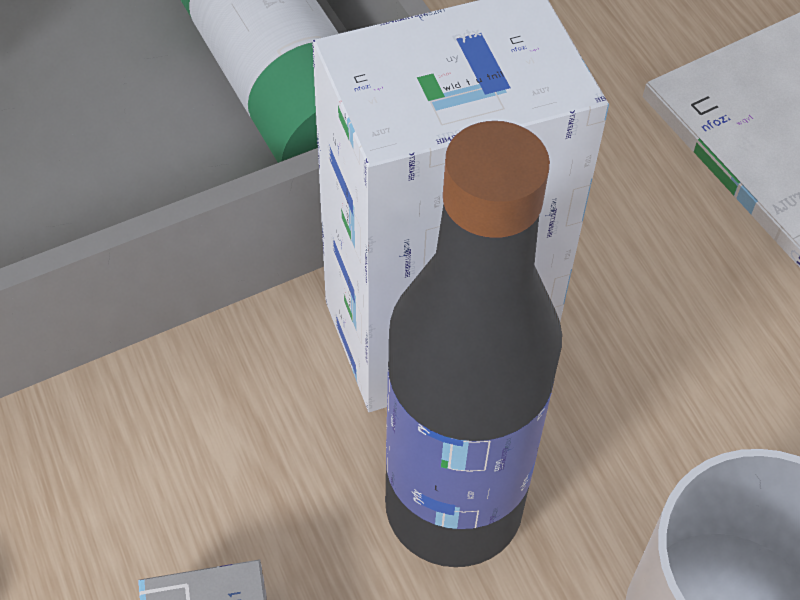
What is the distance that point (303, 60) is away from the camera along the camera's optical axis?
24.53 inches

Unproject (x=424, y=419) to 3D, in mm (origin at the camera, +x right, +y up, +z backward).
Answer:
(8, -41, -452)

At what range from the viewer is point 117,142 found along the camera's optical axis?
67.1 cm

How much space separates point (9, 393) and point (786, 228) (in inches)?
14.83

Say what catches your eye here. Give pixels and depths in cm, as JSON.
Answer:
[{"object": "box", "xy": [406, 133], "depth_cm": 45.2}]

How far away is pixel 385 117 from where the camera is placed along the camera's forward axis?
456 mm

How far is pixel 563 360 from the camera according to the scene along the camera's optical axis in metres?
0.607

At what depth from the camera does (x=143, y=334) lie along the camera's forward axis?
60.5cm

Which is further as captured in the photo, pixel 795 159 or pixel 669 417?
pixel 795 159

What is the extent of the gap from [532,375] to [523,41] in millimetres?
127

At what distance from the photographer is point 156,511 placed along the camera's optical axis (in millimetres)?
561

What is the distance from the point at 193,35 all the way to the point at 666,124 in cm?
26.0

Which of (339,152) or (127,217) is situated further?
(127,217)

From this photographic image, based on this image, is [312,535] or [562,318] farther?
[562,318]

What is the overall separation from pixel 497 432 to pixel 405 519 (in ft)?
0.319

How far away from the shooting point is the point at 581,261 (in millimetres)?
638

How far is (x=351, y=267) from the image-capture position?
0.528m

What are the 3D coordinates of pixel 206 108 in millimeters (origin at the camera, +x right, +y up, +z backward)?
(-101, 100, -684)
